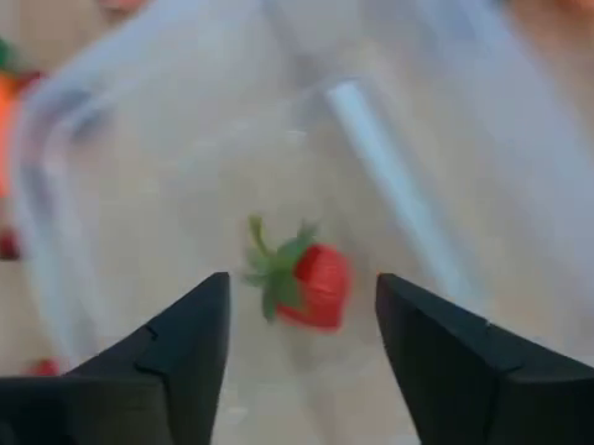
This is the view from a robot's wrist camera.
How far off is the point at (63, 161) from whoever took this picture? The point at (63, 161) sits about 22.3 cm away.
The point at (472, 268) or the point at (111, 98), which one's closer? Closer: the point at (472, 268)
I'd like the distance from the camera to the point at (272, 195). It's about 19.7 cm away.
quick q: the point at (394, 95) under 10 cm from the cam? No.
